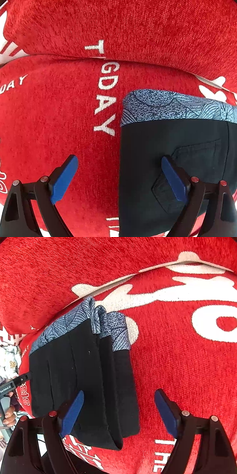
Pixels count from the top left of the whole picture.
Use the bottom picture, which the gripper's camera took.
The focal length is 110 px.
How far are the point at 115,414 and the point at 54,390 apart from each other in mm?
119

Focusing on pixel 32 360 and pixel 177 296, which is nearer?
pixel 177 296

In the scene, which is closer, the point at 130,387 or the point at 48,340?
the point at 130,387

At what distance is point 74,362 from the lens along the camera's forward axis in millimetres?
136

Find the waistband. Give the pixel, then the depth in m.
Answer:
(72, 318), 0.133 m

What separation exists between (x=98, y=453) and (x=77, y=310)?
28.1cm

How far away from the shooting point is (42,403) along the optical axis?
18.6 centimetres

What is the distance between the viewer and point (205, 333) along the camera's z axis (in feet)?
0.355

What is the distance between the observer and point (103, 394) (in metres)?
0.114

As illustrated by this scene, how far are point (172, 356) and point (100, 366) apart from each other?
8.8 centimetres

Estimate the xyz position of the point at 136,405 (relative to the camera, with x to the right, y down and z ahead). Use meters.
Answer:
(0.021, 0.062, 0.126)

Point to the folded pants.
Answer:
[85,375]

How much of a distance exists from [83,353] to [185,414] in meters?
0.119

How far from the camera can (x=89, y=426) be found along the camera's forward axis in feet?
0.365

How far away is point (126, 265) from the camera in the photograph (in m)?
0.131

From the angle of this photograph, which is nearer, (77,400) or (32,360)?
(77,400)

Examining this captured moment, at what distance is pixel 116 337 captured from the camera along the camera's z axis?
13.3 cm

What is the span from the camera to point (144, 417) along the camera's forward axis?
0.139m

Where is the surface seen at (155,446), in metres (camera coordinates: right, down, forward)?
(0.058, 0.140, 0.125)
